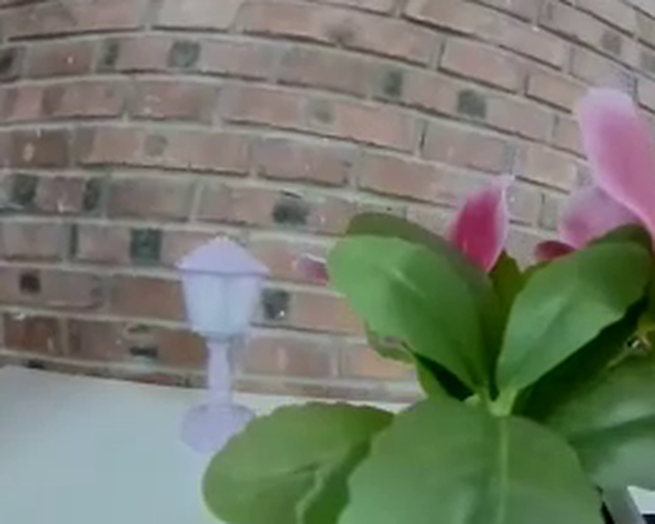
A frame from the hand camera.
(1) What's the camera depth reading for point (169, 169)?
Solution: 49.5 cm
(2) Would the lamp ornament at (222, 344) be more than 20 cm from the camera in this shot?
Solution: Yep
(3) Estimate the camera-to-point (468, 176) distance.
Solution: 46.7 cm
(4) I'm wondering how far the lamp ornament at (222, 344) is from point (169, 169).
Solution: 24.7 cm
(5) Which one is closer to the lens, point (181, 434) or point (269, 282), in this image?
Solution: Point (181, 434)
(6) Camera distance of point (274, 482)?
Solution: 7.9 cm
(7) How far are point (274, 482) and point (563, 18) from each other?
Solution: 64.7 cm
